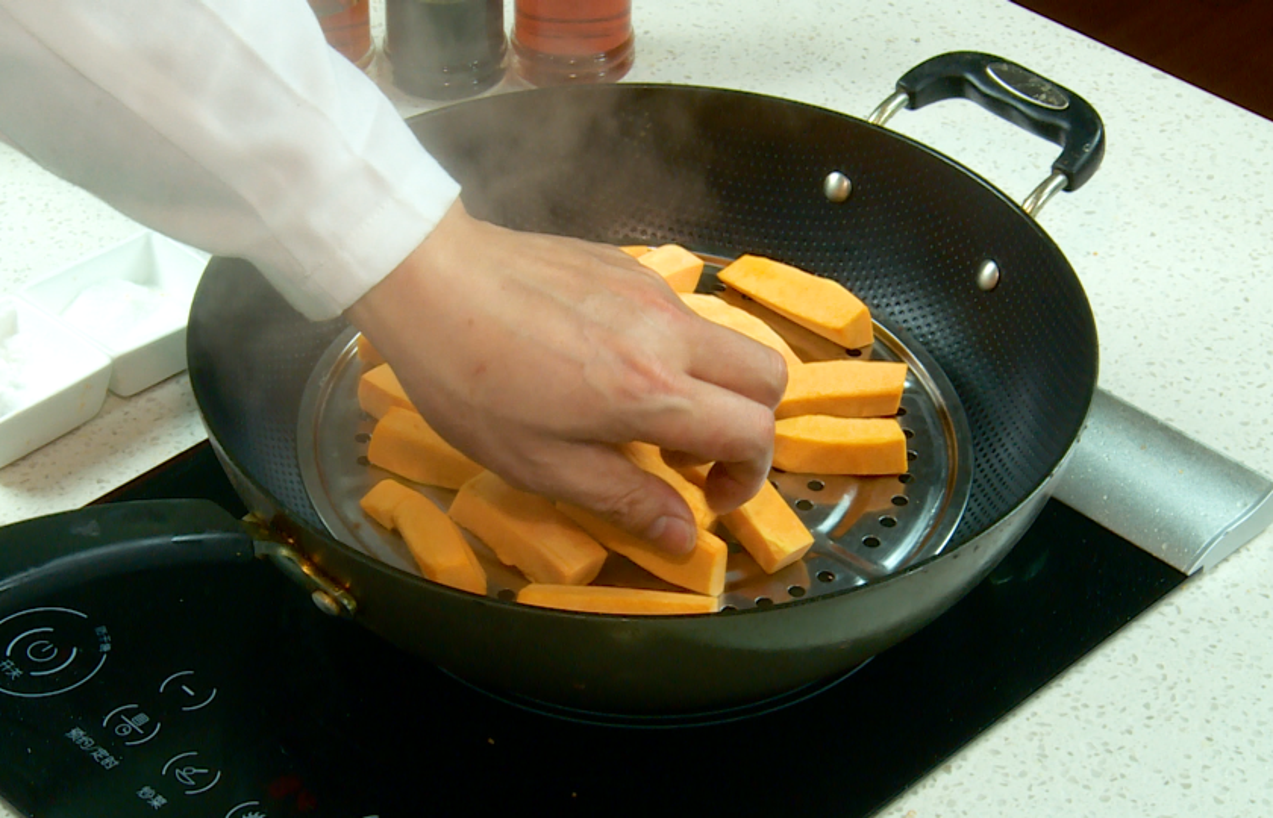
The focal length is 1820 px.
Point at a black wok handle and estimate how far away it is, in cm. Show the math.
Pixel: (1013, 106)
Edges: (916, 67), (1104, 152)
Span in the image = sqrt((1104 - 916)^2 + (152 - 67)^2) = 206 px
True span: about 8.6 cm
Distance = focal length * true span / span in the image = 1820 * 8.6 / 206 = 76.0 cm
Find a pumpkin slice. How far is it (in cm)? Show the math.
Pixel: (616, 600)
Edges: (517, 594), (719, 605)
Span in the image = sqrt((719 - 517)^2 + (605 - 594)^2) = 202 px
True span: about 6.8 cm
Distance = focal length * true span / span in the image = 1820 * 6.8 / 202 = 61.3 cm
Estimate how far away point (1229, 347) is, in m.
0.784
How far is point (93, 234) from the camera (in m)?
0.803
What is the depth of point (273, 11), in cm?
52.6
